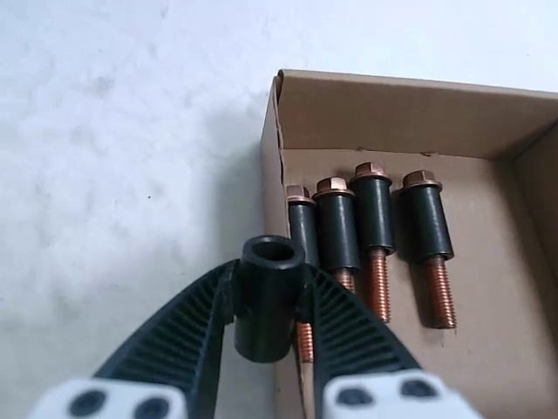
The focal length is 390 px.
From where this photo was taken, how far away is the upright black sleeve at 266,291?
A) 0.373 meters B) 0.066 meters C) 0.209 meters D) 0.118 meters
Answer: D)
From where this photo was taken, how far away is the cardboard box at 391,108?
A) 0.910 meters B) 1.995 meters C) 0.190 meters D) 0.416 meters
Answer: C)
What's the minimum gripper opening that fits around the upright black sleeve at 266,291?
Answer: 0.021 meters
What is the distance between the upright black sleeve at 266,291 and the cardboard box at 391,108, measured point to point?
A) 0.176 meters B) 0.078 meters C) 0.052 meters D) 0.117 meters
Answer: D)
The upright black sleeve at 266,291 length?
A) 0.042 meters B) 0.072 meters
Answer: A)
